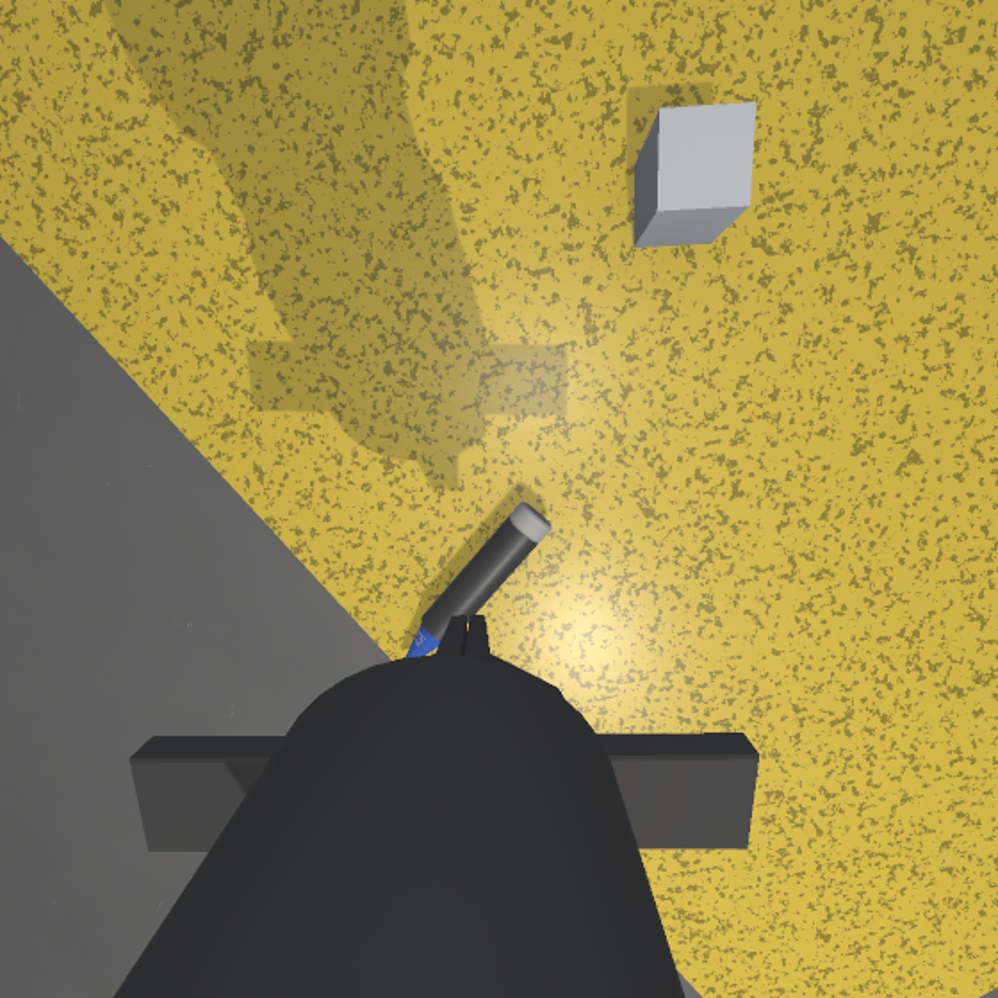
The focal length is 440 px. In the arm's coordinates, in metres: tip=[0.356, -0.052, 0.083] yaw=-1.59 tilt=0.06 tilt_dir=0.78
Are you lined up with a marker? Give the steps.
Marker: at (482, 576)
Going straight down, the gripper lands at: (482, 578)
Gap right in the picture: about 0.000 m
Gap up in the picture: about 0.001 m
Picture right, in the arm's axes = (cos(yaw), sin(yaw)) = (cos(-1.59), sin(-1.59)) = (-0.019, -1.000)
Picture up, in the arm's axes = (-sin(yaw), cos(yaw)) = (1.000, -0.019)
Move = gap right * picture right + gap up * picture up = 0.000 * (-0.019, -1.000) + 0.001 * (1.000, -0.019) = (0.001, 0.000) m
Goal = tip + move = (0.356, -0.052) + (0.001, 0.000) = (0.357, -0.052) m
Length of the move = sqrt(0.001^2 + 0.000^2) = 0.001 m
Lined up (within 0.02 m)? 0.001 < 0.02, so yes
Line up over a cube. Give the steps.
Cube: at (694, 173)
Going straight down, the gripper lands at: (482, 578)
Gap right in the picture: about 0.071 m
Gap up in the picture: about 0.141 m
Picture right, in the arm's axes = (cos(yaw), sin(yaw)) = (cos(-1.59), sin(-1.59)) = (-0.019, -1.000)
Picture up, in the arm's axes = (-sin(yaw), cos(yaw)) = (1.000, -0.019)
Move = gap right * picture right + gap up * picture up = 0.071 * (-0.019, -1.000) + 0.141 * (1.000, -0.019) = (0.140, -0.074) m
Goal = tip + move = (0.356, -0.052) + (0.140, -0.074) = (0.496, -0.126) m
Length of the move = sqrt(0.140^2 + (-0.074)^2) = 0.158 m
Already lined up (within 0.02 m)? 0.158 >= 0.02, so no
